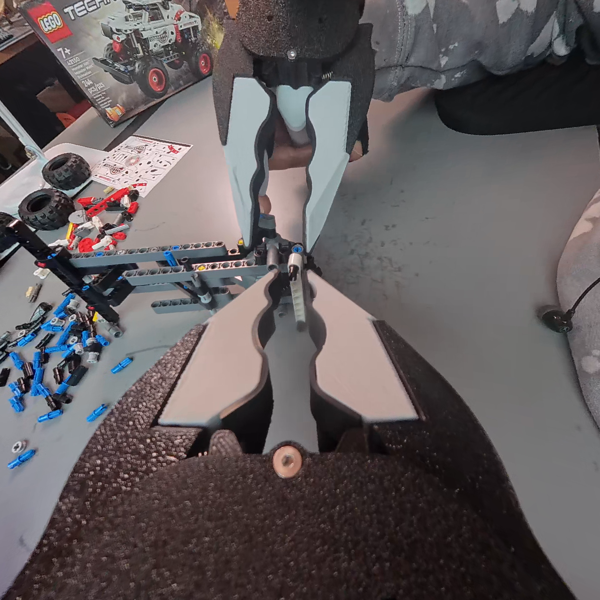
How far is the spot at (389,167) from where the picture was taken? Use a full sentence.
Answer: From the lens, the spot at (389,167) is about 26 centimeters away.
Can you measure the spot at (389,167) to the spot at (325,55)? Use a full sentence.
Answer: The Euclidean distance from the spot at (389,167) to the spot at (325,55) measures 14 centimeters.
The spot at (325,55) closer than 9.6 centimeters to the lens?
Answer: No
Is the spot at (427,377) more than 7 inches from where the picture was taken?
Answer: No
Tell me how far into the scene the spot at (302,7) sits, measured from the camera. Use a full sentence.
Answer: Relative to the camera, the spot at (302,7) sits at a depth of 15 centimeters.
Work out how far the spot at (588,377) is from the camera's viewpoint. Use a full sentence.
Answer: The z-distance from the camera to the spot at (588,377) is 14 centimeters.
